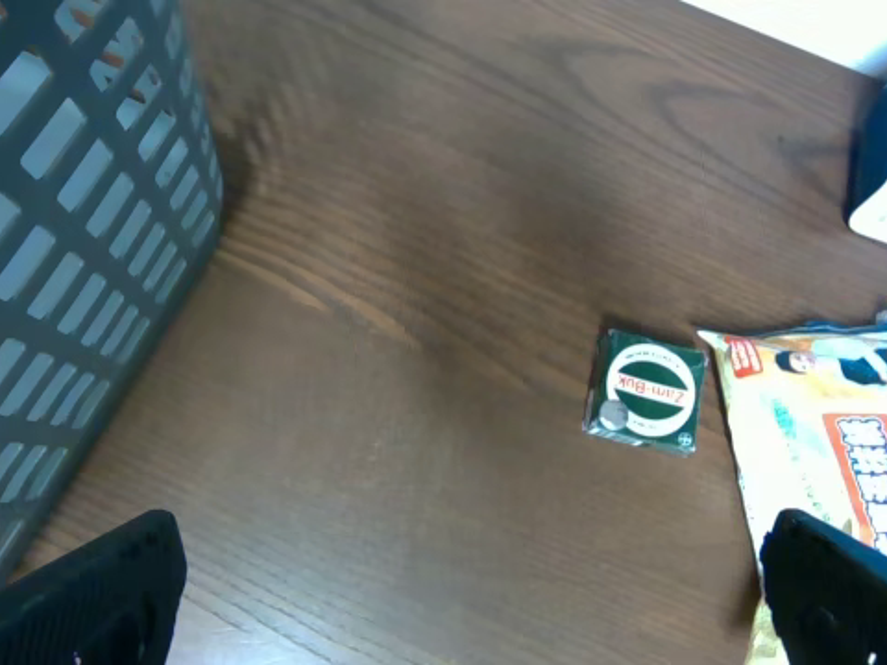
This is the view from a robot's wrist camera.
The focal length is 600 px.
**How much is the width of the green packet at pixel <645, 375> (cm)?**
6.3

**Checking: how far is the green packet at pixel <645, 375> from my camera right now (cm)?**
35.9

